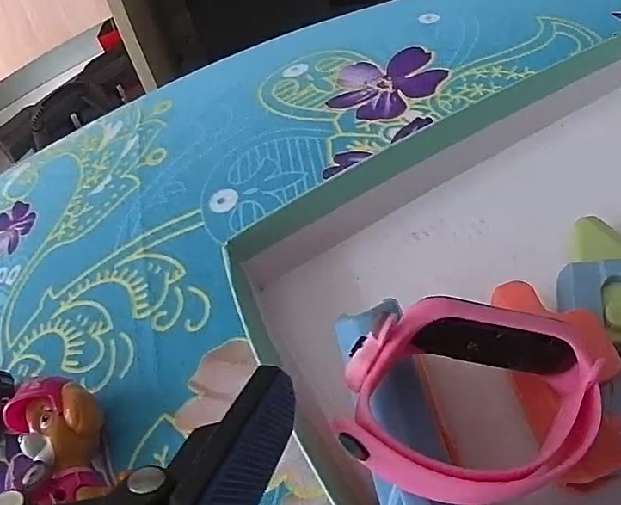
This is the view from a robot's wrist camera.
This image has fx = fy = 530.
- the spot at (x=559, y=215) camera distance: 19.2 centimeters
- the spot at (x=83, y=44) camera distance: 136.2 centimeters
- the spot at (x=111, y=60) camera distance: 121.1 centimeters
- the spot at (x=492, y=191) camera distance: 21.1 centimeters
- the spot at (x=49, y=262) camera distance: 26.9 centimeters
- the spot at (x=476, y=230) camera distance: 20.1 centimeters
